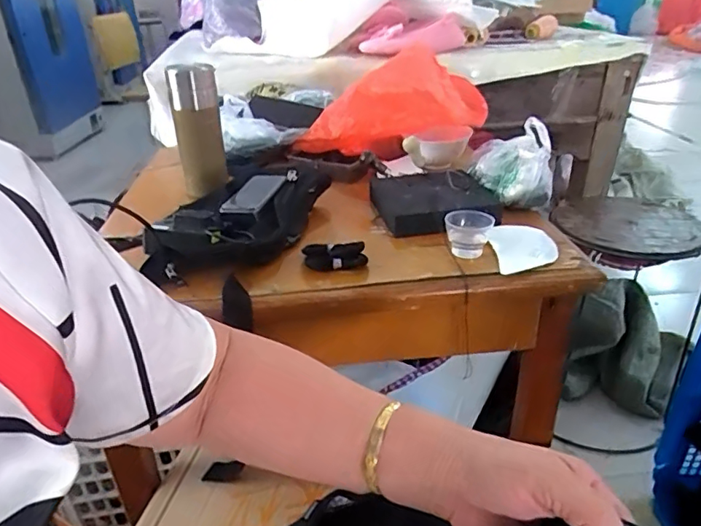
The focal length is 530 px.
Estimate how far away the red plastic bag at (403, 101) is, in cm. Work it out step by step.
Opposite edges: (294, 147), (471, 82)
Actual size ≈ 31.2 cm
Size in pixels = √((471 - 294)² + (147 - 82)²) = 189 px
Distance from the camera = focal length · actual size / size in pixels = 530 · 31.2 / 189 = 87.5 cm
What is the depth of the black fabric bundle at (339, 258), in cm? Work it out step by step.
Opposite edges: (304, 261), (367, 257)
Actual size ≈ 7.5 cm
Size in pixels = √((367 - 304)² + (261 - 257)²) = 63 px
Distance from the camera = focal length · actual size / size in pixels = 530 · 7.5 / 63 = 63.1 cm
